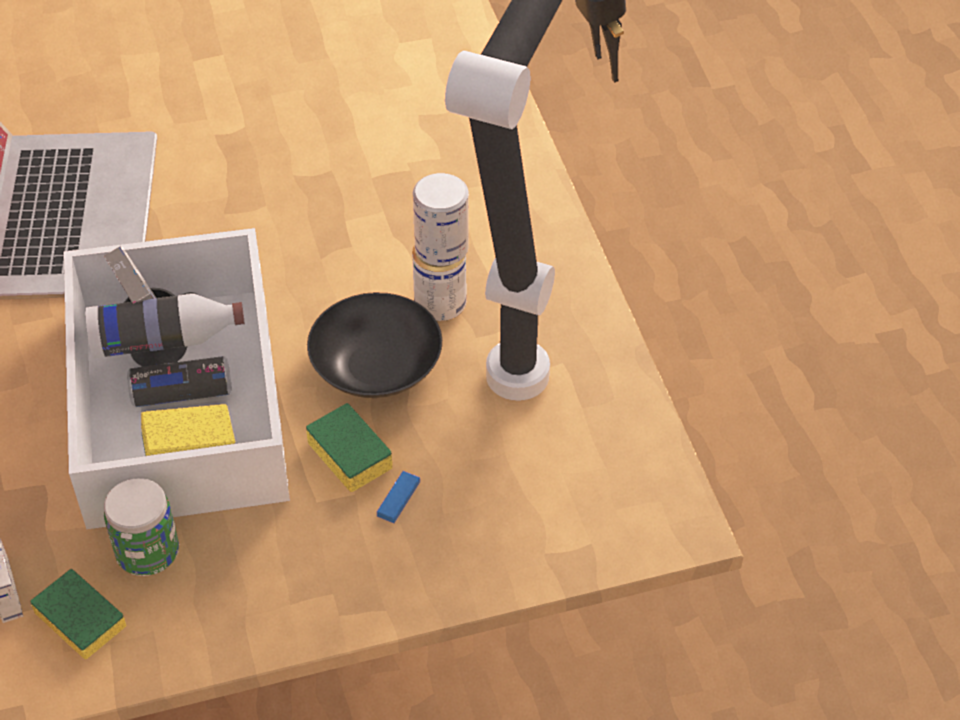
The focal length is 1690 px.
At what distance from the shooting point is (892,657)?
2.873 metres

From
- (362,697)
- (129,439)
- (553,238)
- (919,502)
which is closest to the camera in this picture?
(129,439)

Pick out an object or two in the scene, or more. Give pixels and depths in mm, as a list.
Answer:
- can (179, 381): 2247 mm
- jar (141, 527): 2030 mm

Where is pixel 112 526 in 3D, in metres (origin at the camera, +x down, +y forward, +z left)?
(0.201, 2.042, 0.444)

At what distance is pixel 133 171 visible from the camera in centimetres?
256.1

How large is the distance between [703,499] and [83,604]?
79.1 cm

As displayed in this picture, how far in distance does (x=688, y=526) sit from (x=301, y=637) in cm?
51.0

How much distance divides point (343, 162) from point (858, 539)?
3.839 ft

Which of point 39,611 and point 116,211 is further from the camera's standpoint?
point 116,211

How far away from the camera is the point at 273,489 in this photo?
215.9 cm

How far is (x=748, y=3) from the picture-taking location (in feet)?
13.162

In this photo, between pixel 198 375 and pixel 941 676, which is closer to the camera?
pixel 198 375

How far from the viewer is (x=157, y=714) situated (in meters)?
2.802

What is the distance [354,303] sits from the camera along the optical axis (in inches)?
92.56

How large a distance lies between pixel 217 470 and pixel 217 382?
0.182m

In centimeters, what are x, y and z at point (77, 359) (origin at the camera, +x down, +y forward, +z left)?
(-0.1, 220.8, 52.6)

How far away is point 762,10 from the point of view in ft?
13.107

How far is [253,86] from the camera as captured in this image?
106.50 inches
